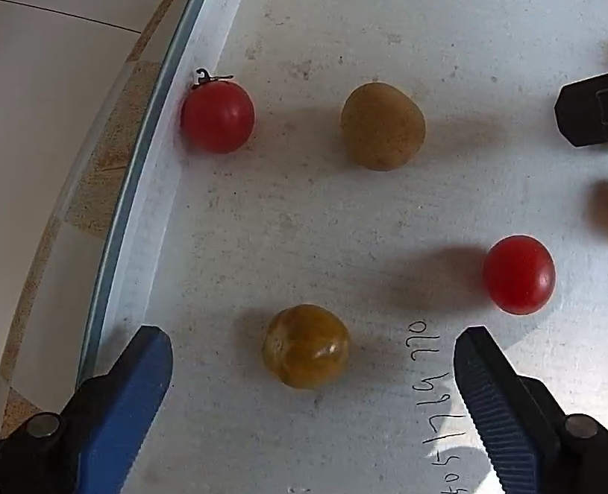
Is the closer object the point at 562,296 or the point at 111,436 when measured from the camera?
the point at 111,436

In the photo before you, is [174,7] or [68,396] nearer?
[68,396]

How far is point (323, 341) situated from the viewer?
0.117 m

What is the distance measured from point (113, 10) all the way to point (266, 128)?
0.890 meters

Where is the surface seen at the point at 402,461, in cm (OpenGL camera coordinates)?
(3.0, -6.6, -12.8)

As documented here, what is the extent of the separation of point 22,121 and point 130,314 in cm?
88.4

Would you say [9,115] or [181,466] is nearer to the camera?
[181,466]

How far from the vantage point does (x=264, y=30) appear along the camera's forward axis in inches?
5.87

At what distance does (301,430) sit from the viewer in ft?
0.431

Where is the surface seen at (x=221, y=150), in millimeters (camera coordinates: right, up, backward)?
(-24, 29, -133)

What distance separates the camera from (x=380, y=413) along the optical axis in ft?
0.429

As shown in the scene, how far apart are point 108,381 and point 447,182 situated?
0.364 ft

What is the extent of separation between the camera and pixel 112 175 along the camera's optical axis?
0.149 meters

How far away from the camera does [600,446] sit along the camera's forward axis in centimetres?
6.4

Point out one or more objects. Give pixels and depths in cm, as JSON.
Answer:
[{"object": "brownish-yellow tomato", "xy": [306, 347], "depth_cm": 11.5}, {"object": "tan round fruit", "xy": [381, 125], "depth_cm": 11.9}, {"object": "stemmed red tomato", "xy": [217, 116], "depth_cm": 12.7}]

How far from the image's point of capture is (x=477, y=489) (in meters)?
0.126

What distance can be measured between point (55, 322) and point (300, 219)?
93 mm

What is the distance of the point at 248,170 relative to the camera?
142mm
